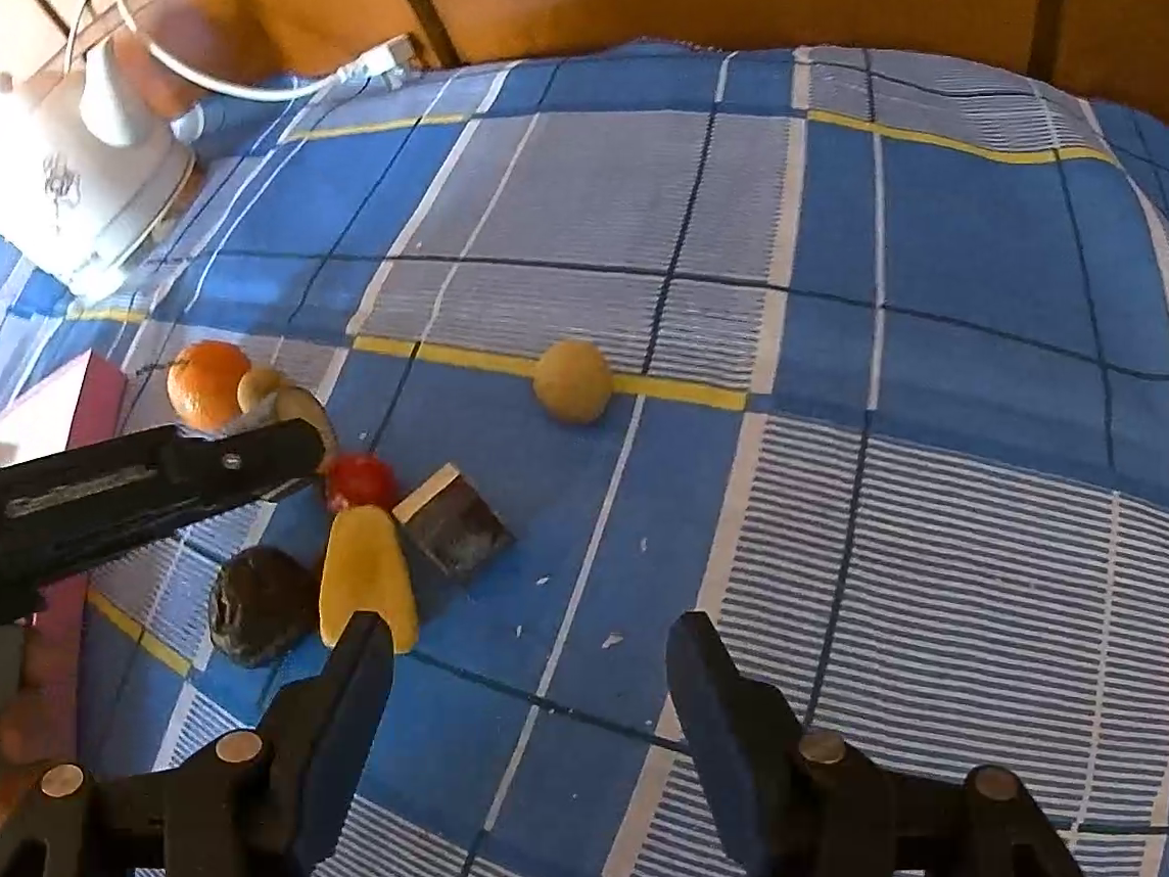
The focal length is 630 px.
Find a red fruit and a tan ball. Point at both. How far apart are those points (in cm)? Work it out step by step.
Red fruit: pixel (357, 477), depth ≈ 21.0 cm
Tan ball: pixel (572, 381), depth ≈ 20.4 cm
Difference across the image ≈ 8.0 cm
Depth difference = 21.0 − 20.4 = 0.6 cm
Total distance = √(difference across the image² + depth difference²) = √(8.0² + 0.6²) = 8.0 cm
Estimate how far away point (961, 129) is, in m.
0.212
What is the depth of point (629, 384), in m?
0.214
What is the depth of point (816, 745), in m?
0.074
